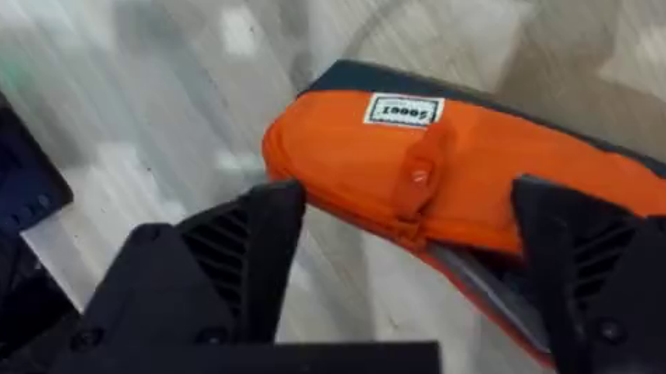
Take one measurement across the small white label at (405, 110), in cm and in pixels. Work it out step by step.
Real span ~ 3.7 cm
Edge pixels: (367, 106), (441, 114)
Apparent span = sqrt((441 - 367)**2 + (114 - 106)**2) = 74 px
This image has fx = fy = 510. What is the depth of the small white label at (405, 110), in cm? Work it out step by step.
Depth = focal length * real span / apparent span = 510 * 3.7 / 74 = 25.5 cm
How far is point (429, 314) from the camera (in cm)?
33.4
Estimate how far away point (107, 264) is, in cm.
38.3
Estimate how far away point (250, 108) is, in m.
0.314
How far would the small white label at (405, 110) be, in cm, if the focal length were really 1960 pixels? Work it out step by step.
Depth = focal length * real span / apparent span = 1960 * 3.7 / 74 = 98.0 cm
